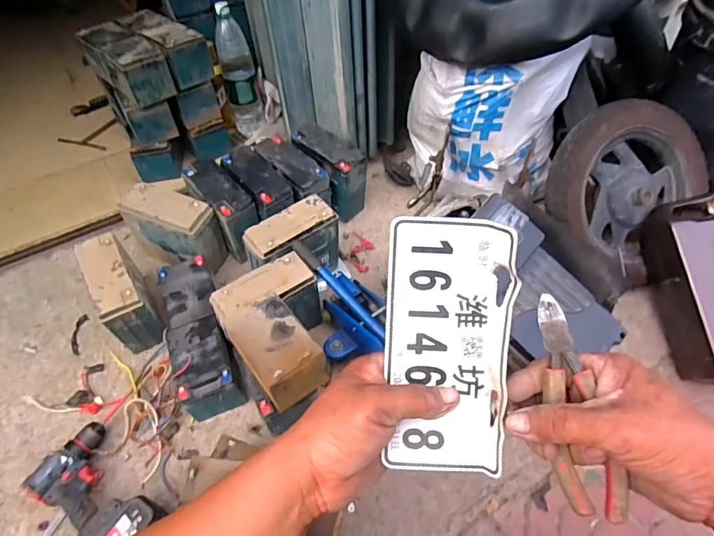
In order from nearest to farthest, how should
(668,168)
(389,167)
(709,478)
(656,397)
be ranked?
(709,478)
(656,397)
(668,168)
(389,167)

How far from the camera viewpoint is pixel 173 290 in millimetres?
866

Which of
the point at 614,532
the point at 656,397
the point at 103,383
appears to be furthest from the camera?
the point at 103,383

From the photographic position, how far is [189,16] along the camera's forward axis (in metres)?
1.246

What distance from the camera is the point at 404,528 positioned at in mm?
672

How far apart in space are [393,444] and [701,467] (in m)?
0.186

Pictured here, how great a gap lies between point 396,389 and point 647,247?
83.3cm

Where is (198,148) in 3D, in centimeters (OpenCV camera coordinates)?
(-42.9, -32.0, 121.9)

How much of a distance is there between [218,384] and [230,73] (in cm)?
88.4

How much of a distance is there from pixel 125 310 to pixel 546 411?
736 millimetres

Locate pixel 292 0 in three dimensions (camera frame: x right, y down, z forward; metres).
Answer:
(-0.143, -0.588, 1.020)

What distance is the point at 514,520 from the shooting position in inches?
27.85

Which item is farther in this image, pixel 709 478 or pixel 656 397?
pixel 656 397

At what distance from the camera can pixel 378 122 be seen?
1169mm

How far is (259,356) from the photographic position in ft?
2.169

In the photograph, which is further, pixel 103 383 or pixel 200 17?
pixel 200 17

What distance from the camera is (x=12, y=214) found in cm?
119.1

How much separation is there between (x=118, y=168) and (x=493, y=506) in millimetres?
1279

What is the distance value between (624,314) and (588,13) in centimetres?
55.9

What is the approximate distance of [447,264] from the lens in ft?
1.067

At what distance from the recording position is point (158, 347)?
0.899m

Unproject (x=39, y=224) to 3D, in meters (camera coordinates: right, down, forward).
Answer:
(-0.830, -0.110, 1.157)

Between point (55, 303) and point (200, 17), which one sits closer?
point (55, 303)
